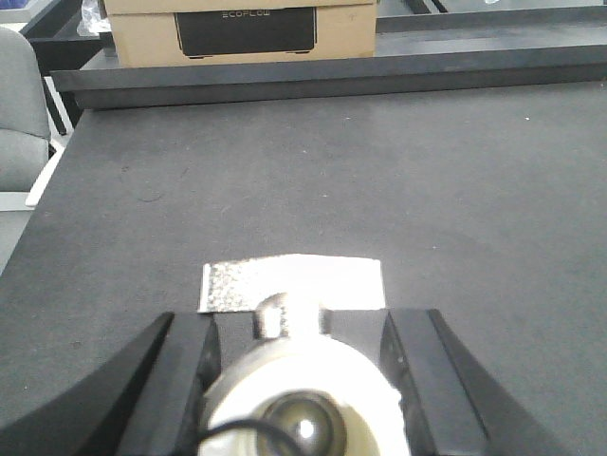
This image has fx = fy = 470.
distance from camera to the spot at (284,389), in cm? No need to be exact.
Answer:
About 9 centimetres
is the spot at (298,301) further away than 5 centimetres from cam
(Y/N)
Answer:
Y
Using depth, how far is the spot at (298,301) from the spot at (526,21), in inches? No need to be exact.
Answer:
About 47 inches
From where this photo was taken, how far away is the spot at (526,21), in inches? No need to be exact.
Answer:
About 42 inches
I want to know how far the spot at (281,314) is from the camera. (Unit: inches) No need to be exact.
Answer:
About 4 inches
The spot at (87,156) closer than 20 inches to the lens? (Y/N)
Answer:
N
